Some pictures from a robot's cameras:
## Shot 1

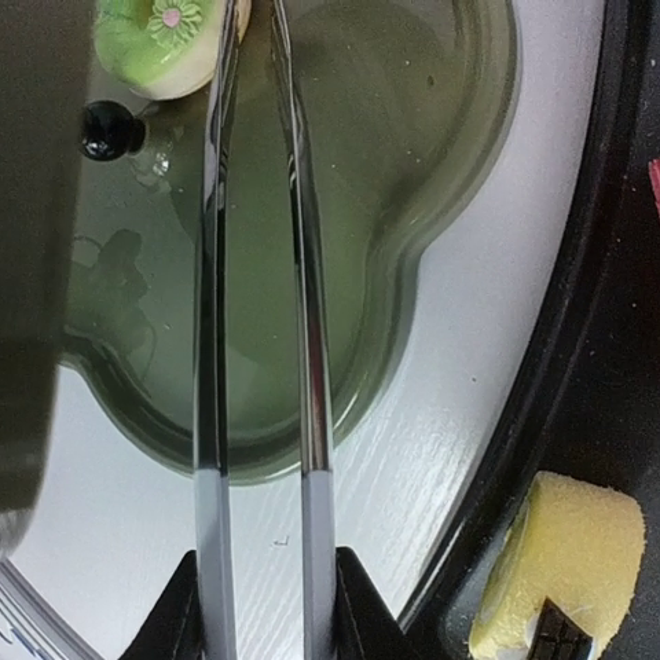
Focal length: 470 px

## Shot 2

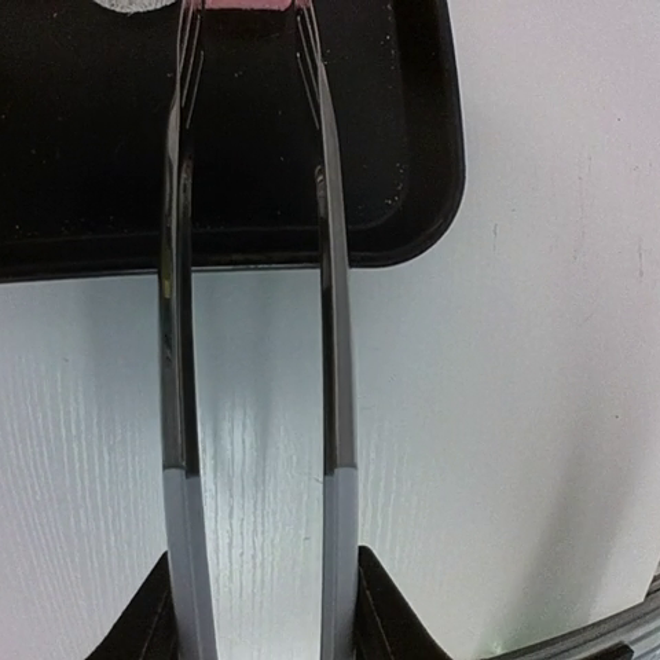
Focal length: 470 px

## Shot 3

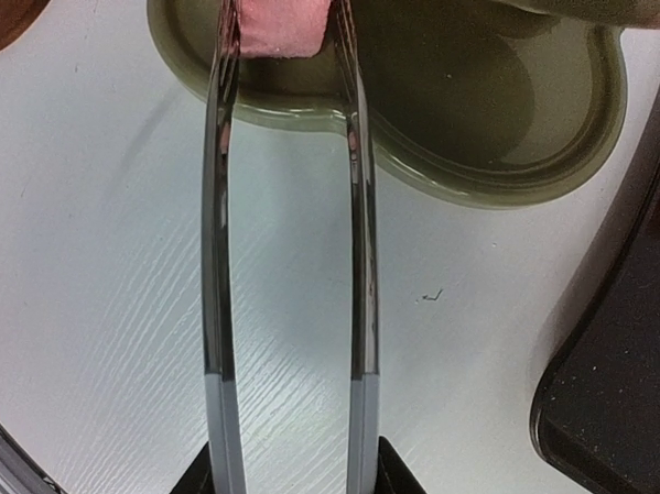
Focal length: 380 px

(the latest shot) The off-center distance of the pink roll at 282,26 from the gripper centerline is 0.5 centimeters to the left.
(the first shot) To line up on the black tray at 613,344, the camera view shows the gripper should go up.
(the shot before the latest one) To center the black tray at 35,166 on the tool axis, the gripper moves 9.3 centimeters to the left and 7.4 centimeters up.
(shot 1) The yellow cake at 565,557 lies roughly 7.4 centimeters from the fingertips.
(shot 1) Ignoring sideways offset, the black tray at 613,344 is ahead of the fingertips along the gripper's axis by 3.7 centimeters.
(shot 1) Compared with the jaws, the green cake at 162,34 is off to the left.
